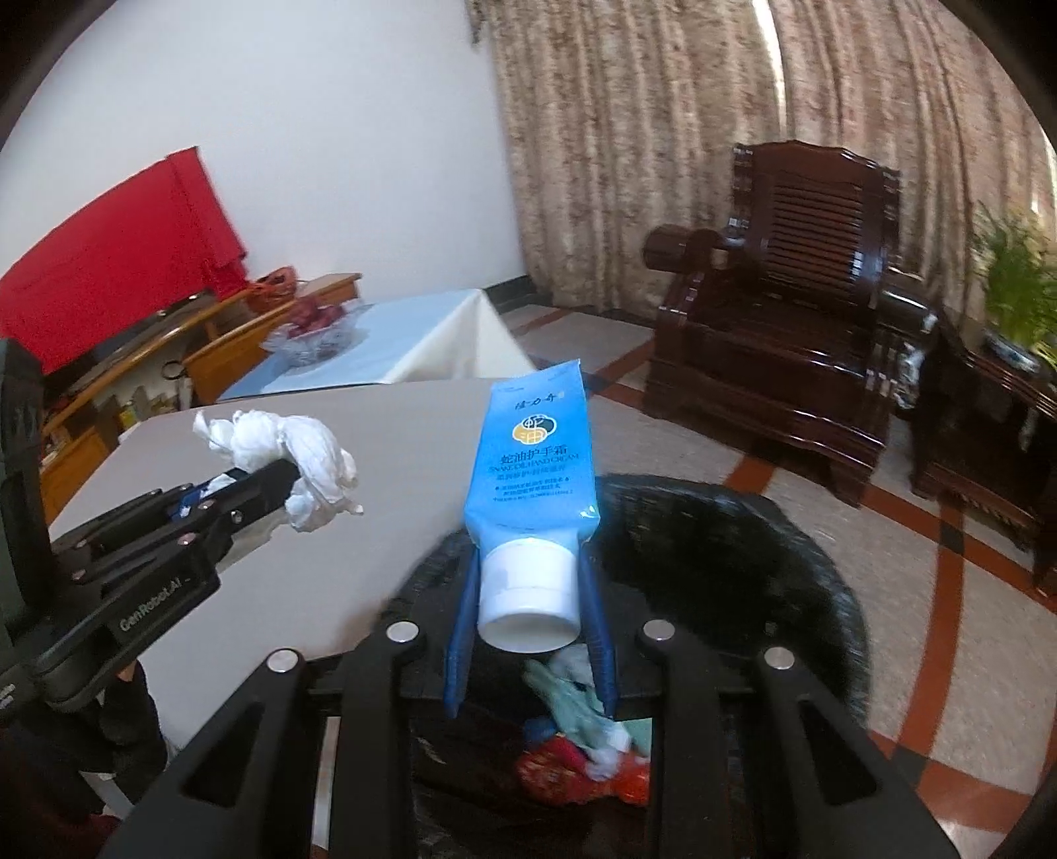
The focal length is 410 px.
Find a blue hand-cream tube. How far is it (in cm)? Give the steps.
Pixel: (530, 502)
Edge pixels: (464, 515), (596, 502)
Span in pixels = √((596 − 464)² + (515 − 502)²) = 133 px
True span ≈ 4.4 cm
Depth = focal length × true span ÷ span in pixels = 410 × 4.4 ÷ 133 = 13.6 cm
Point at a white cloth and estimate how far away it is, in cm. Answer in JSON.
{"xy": [251, 439], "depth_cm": 14.2}
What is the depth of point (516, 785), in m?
0.318
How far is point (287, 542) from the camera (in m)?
0.378
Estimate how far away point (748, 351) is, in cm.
94.9
